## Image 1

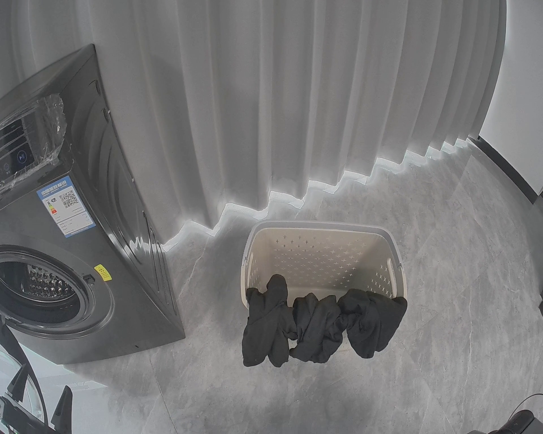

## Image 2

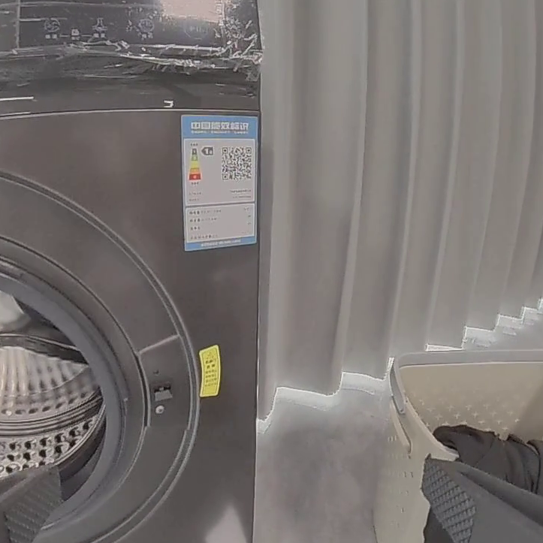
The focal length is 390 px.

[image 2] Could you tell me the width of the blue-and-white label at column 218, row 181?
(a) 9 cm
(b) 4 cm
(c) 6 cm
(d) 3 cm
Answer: c
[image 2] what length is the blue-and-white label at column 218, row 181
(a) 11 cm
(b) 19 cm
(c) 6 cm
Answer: a
